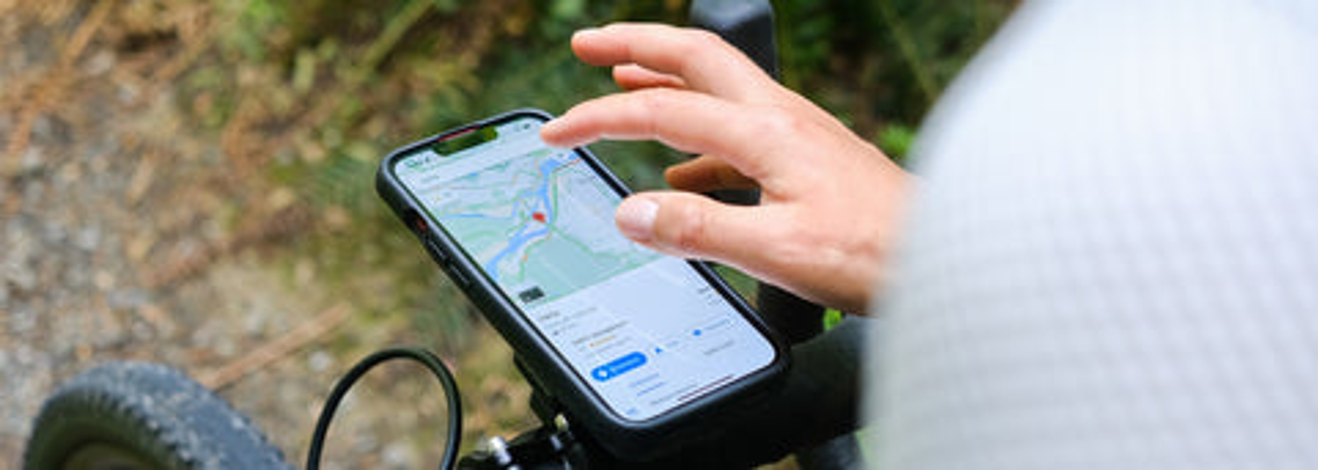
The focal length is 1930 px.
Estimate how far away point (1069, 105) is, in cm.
38.0
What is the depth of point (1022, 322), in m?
0.376
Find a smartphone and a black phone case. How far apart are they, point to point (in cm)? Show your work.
Smartphone: at (580, 281), depth ≈ 65.8 cm
Black phone case: at (547, 353), depth ≈ 61.7 cm
Difference in the image plane ≈ 2.4 cm
Depth difference = 65.8 - 61.7 = 4.1 cm
Total distance = √(difference in the image plane² + depth difference²) = √(2.4² + 4.1²) = 4.8 cm
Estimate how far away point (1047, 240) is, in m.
0.375
